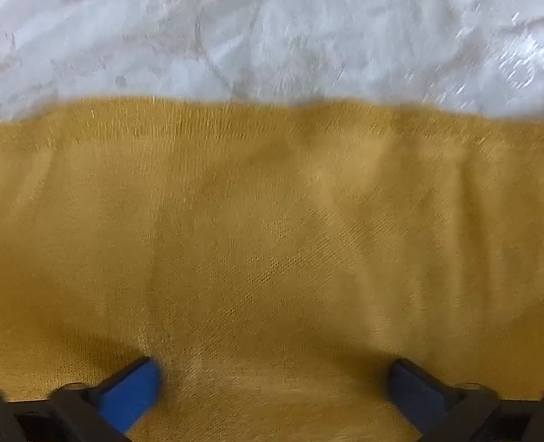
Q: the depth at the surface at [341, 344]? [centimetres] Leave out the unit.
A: 13.2
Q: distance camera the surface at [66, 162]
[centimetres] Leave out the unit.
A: 16.3
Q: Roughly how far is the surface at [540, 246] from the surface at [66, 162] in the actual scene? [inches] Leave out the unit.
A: 8.1
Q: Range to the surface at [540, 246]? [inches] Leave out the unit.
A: 5.5
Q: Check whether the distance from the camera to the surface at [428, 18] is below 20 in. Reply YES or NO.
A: YES
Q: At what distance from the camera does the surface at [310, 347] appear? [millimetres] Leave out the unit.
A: 132
